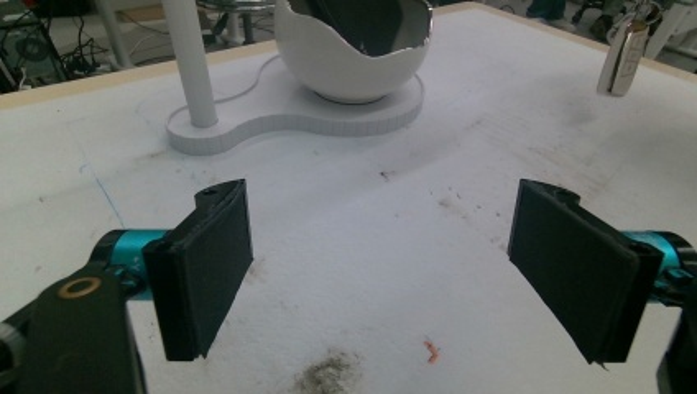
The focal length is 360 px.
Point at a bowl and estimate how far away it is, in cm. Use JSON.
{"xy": [352, 43], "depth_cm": 28.0}
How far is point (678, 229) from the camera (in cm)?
25.8
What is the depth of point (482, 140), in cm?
32.3
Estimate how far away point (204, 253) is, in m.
0.076
